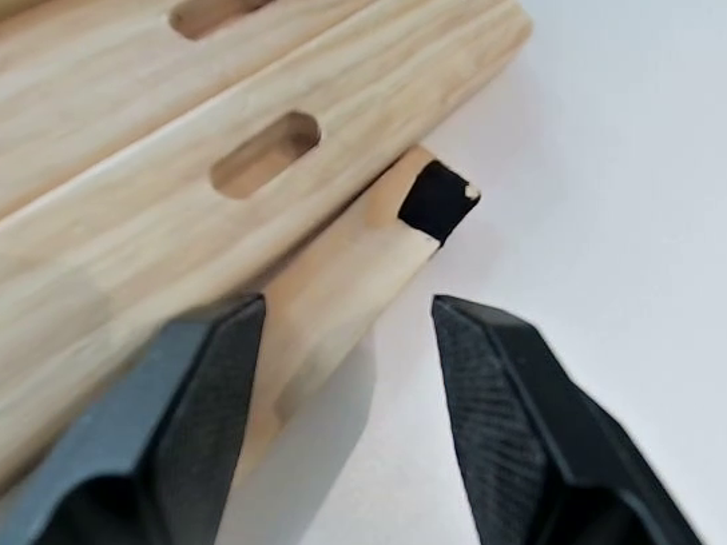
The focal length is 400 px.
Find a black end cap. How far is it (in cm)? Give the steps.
Pixel: (437, 201)
Edges: (413, 185), (460, 220)
Apparent size = sqrt((460 - 413)^2 + (220 - 185)^2) = 59 px
Physical size ≈ 1.6 cm
Distance from the camera = focal length * physical size / apparent size = 400 * 1.6 / 59 = 10.8 cm
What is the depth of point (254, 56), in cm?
10.0
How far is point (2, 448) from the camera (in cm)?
6.7
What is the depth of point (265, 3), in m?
0.11
